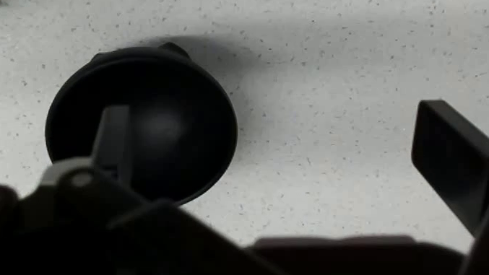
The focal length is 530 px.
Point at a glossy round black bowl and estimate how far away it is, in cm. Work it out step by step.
Position in the image: (148, 79)
Edges: (65, 83), (234, 150)
Apparent size = sqrt((234 - 65)**2 + (150 - 83)**2) = 182 px
Real size ~ 11.8 cm
Depth = focal length * real size / apparent size = 530 * 11.8 / 182 = 34.4 cm
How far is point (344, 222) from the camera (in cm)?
46.4
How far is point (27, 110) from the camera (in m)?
0.394
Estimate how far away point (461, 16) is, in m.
0.373
